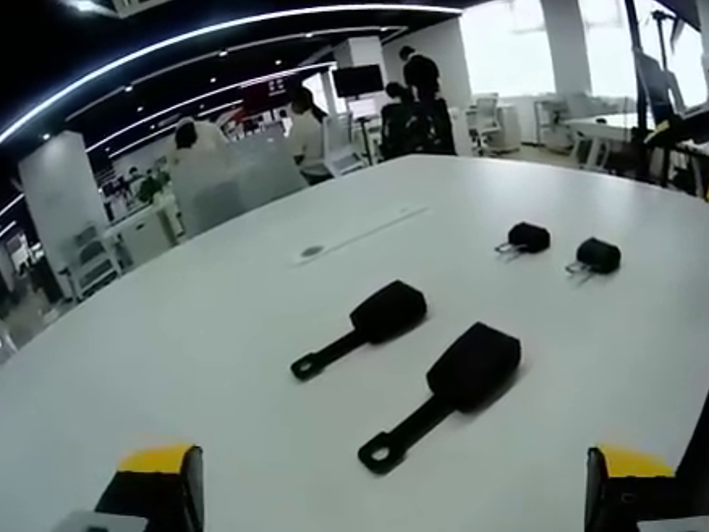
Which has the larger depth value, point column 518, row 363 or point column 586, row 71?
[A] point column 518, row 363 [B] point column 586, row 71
[B] point column 586, row 71

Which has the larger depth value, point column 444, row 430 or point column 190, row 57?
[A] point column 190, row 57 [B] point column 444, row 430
[A] point column 190, row 57

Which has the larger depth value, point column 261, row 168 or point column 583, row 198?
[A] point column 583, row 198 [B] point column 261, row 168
[B] point column 261, row 168

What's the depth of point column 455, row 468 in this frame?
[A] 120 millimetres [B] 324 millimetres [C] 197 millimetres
[C] 197 millimetres

